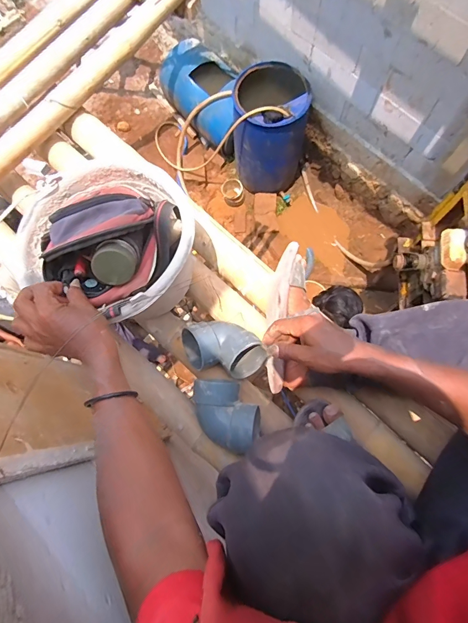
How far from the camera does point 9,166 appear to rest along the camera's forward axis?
0.79 m

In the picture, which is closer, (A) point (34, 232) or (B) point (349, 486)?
(B) point (349, 486)

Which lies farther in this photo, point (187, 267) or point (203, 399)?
point (187, 267)

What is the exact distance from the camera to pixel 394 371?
0.42 m

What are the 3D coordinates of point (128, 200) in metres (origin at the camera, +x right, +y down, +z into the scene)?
(-0.148, -0.156, 0.510)

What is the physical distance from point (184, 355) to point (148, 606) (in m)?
0.45

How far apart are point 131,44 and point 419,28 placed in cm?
196.5

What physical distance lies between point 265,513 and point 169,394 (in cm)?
46.2

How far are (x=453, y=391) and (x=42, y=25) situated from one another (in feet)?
3.79

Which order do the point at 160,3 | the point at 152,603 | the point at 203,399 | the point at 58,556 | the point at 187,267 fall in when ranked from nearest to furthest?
the point at 152,603, the point at 58,556, the point at 203,399, the point at 187,267, the point at 160,3

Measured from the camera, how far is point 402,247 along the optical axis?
2.24 m

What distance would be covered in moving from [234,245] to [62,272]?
0.33m

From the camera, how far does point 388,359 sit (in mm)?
425

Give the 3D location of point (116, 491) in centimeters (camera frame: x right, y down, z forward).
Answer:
(-10.9, 16.8, 34.0)

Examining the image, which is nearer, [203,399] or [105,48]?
[203,399]

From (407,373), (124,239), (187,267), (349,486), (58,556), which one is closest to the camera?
(349,486)

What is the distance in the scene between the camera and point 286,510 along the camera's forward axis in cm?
22.6

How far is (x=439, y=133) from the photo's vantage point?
234.5cm

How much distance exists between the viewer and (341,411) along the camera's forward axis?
0.63 meters

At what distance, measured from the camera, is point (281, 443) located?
267 millimetres

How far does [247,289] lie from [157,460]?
0.41 meters

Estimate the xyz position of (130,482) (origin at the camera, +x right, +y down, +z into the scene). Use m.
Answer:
(-0.097, 0.162, 0.345)

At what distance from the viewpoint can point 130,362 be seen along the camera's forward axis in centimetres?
67.3
